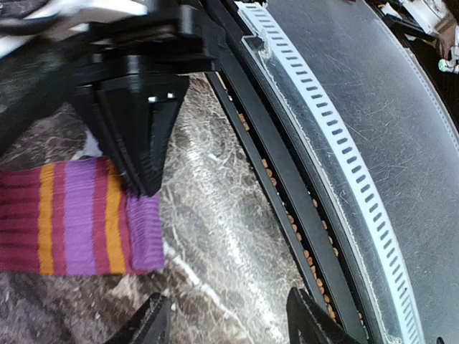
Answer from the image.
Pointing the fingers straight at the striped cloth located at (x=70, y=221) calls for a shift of one hundred three millimetres to the left and two millimetres up.
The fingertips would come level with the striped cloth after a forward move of fifty millimetres.
